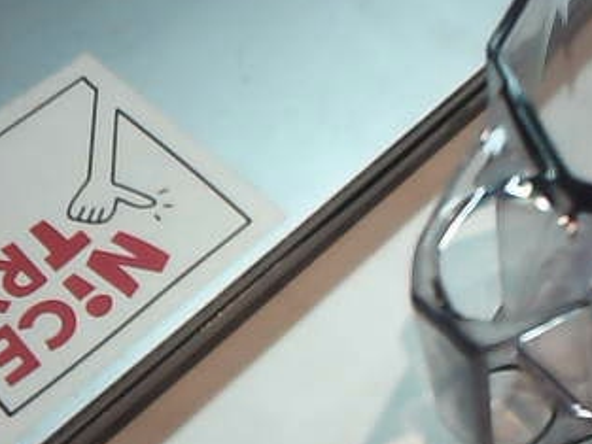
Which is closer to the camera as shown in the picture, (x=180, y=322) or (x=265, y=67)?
(x=180, y=322)

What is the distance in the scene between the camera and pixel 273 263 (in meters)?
0.236

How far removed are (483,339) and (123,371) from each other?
0.365 ft

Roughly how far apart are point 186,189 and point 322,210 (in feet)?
0.124

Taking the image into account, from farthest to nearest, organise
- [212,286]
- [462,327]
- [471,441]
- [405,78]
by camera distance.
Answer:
[405,78] > [212,286] > [471,441] > [462,327]

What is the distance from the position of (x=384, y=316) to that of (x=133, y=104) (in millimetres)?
98

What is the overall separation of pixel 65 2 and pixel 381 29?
101mm

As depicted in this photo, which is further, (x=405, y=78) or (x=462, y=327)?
(x=405, y=78)

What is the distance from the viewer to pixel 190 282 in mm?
228

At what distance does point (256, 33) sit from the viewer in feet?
0.908

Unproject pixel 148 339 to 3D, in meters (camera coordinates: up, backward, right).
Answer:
(-0.029, -0.220, -0.036)

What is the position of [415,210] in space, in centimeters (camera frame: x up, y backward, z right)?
(0.4, -25.5, 3.5)

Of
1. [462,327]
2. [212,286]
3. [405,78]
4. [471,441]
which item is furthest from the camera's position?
[405,78]

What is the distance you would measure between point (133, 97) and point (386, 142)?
7.7 centimetres

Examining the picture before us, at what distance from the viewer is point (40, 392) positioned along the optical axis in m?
0.216

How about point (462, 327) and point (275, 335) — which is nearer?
point (462, 327)

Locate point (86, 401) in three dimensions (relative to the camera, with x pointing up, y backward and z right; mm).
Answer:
(-43, -213, -50)

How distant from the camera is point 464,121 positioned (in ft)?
0.883

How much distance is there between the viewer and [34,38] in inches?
11.26

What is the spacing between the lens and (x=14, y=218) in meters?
0.247

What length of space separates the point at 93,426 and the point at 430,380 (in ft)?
0.278

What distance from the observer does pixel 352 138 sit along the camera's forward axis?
0.817 feet

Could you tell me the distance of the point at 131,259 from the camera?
234 millimetres
